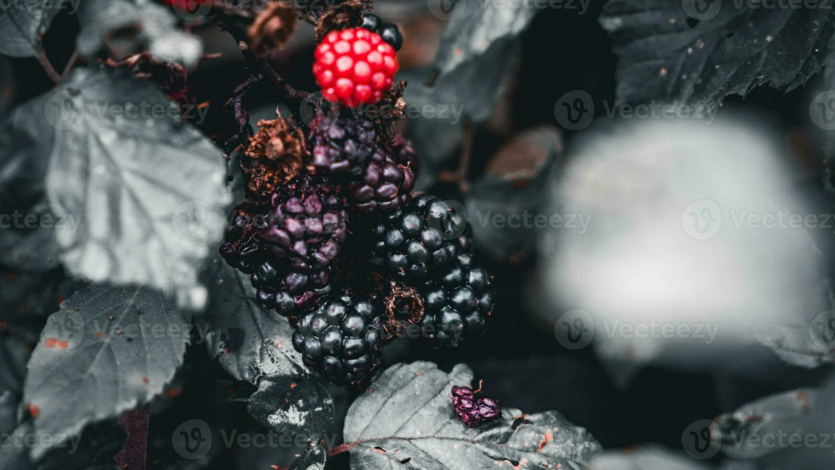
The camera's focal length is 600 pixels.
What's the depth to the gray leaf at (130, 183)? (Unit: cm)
10.4 centimeters.

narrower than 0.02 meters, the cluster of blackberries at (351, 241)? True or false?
False.

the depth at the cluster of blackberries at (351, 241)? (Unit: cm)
13.1 centimeters.

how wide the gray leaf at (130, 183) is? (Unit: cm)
3.1 centimeters.

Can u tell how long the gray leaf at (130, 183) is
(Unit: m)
0.046 meters.

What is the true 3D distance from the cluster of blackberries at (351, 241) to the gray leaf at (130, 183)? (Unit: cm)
4.6 centimeters.

